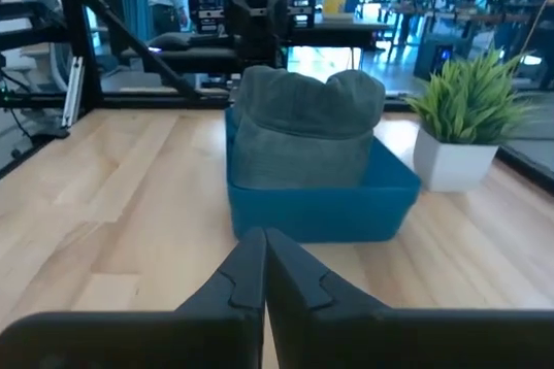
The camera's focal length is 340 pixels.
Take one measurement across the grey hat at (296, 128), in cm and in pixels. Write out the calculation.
Actual size ≈ 15.5 cm
Edge pixels: (237, 126), (373, 132)
Size in pixels = √((373 - 237)² + (132 - 126)²) = 136 px
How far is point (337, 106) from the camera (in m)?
0.344
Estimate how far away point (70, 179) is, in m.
0.449
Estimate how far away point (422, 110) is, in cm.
40.7
